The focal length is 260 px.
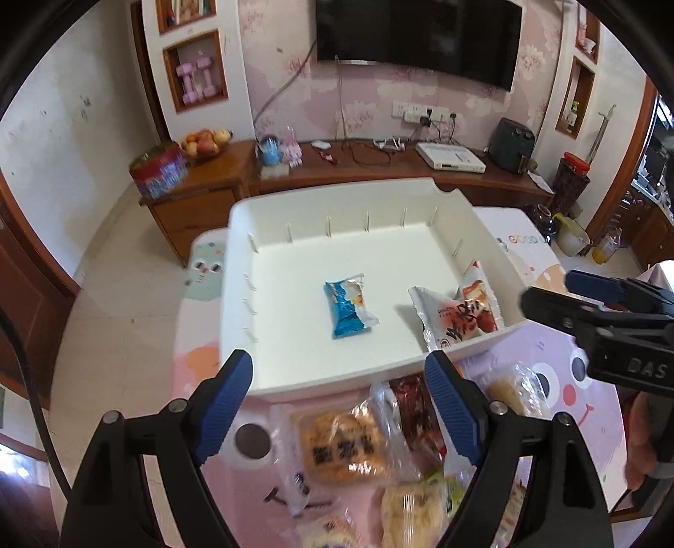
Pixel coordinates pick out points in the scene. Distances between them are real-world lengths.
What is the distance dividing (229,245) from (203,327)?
4.82 inches

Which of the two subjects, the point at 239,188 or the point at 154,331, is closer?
the point at 239,188

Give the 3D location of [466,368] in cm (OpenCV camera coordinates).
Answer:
(15.7, 9.9, 27.2)

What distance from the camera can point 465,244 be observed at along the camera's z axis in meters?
0.330

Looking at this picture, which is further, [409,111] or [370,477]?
[409,111]

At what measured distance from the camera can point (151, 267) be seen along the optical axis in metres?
1.256

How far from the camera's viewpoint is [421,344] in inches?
11.44

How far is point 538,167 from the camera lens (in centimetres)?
124.5

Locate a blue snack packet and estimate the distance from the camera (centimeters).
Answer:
(346, 310), 29.7 centimeters

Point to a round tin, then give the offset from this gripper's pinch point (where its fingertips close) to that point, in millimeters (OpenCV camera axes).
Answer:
(158, 175), offset (-684, -464, 636)

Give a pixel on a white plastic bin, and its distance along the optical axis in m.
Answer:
[316,198], 0.338 m

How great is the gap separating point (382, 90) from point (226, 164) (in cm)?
86.2

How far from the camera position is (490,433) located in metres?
0.061

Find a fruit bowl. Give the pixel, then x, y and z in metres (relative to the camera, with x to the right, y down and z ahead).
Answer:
[206,141], at (-0.561, -0.626, 0.900)

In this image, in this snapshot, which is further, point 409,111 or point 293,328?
point 409,111

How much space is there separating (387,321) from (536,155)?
1829mm

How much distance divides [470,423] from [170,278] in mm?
1472

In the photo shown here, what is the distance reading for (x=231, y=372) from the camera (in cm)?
9.2

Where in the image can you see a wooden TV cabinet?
(380,169)

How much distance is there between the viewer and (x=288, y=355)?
0.937 feet

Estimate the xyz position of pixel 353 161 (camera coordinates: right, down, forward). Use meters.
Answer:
(0.085, -0.589, 1.126)

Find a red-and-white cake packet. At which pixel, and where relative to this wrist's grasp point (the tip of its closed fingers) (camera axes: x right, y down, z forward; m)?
[460, 314], offset (0.131, -0.005, 0.117)

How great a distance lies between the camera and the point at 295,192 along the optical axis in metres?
0.324
